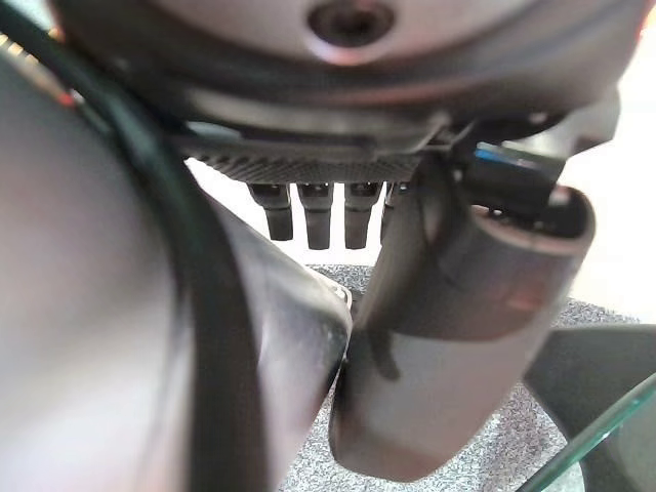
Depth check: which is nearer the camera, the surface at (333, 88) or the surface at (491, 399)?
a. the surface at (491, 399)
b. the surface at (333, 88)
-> b. the surface at (333, 88)
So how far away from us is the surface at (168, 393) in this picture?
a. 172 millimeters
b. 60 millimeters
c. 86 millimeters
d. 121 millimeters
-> b. 60 millimeters
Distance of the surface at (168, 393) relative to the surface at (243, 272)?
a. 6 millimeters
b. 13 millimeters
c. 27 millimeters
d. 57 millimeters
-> c. 27 millimeters
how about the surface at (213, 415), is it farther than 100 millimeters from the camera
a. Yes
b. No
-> b. No
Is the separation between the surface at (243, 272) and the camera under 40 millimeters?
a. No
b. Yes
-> a. No
